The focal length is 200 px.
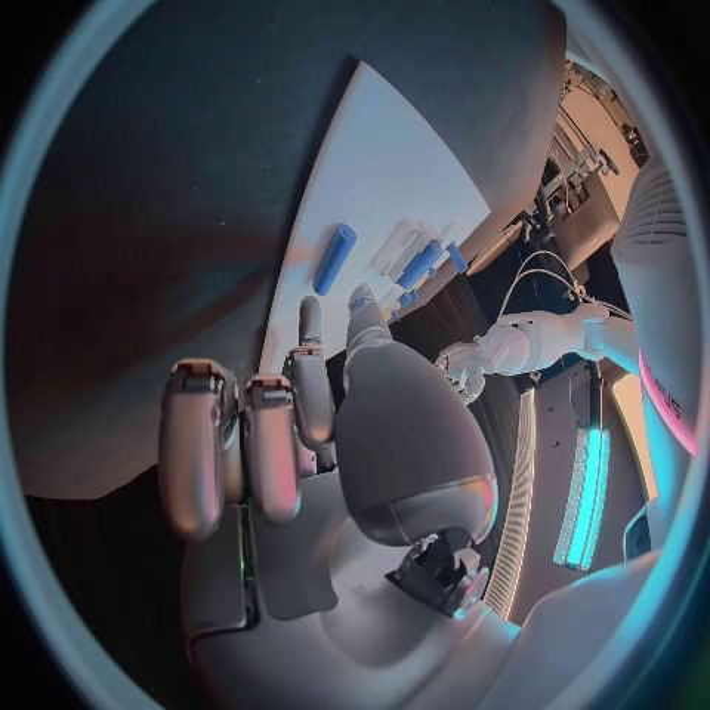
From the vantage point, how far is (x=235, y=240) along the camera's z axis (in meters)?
0.09

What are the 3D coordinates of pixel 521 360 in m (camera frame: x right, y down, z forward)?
(0.354, 0.010, 0.320)

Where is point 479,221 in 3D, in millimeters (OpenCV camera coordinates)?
(244, -200, 293)

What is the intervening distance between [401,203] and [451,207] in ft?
0.33

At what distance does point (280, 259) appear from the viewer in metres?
0.12

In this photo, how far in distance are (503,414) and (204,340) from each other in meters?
2.64

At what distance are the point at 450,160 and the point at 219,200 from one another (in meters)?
0.17

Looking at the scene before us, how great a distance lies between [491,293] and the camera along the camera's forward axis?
7.454ft

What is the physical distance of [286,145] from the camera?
0.212ft

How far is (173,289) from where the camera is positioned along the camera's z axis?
0.08 meters

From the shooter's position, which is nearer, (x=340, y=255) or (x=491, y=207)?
(x=340, y=255)

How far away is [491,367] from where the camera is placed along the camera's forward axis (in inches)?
13.99

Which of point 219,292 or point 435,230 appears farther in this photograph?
point 435,230

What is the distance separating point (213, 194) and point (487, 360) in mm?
466

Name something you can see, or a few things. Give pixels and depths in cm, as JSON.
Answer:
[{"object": "board", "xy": [385, 164], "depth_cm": 9.8}, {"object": "slim peg", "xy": [335, 259], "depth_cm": 12.8}]

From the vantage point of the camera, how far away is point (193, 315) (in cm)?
10.2

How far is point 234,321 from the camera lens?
137mm
